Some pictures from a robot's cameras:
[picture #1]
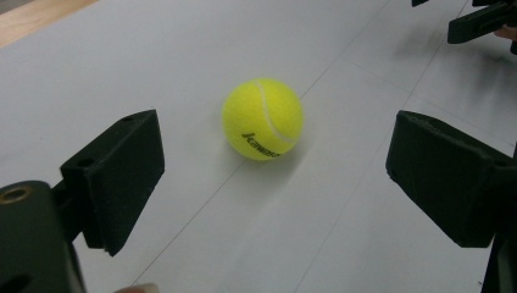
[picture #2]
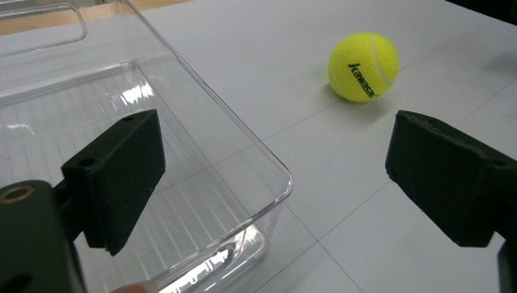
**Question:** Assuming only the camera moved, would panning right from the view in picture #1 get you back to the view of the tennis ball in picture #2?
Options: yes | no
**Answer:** no

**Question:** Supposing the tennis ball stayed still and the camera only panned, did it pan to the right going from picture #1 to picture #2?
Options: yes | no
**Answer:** no

